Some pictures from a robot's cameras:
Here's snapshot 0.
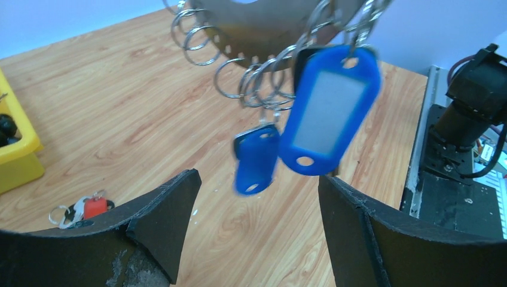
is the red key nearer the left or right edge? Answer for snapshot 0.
left
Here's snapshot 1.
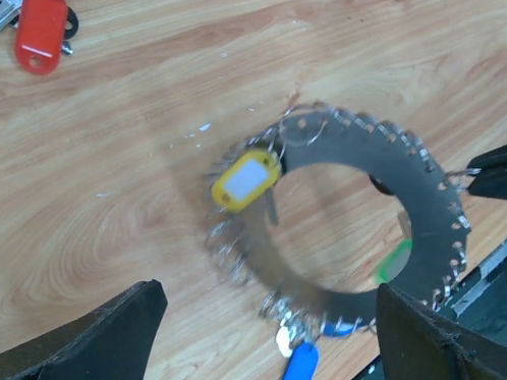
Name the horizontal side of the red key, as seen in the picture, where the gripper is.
right
